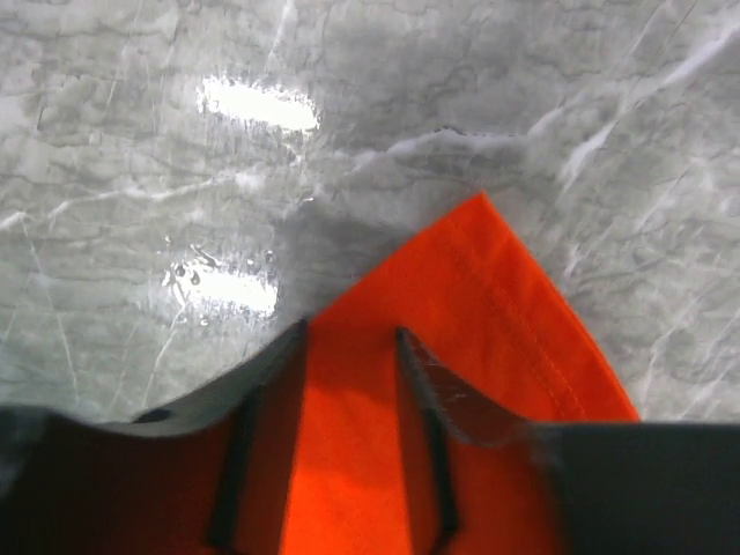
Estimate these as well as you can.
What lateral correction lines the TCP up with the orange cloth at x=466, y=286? 1.5 inches to the right
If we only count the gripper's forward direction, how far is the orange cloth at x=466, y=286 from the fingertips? 0.5 inches
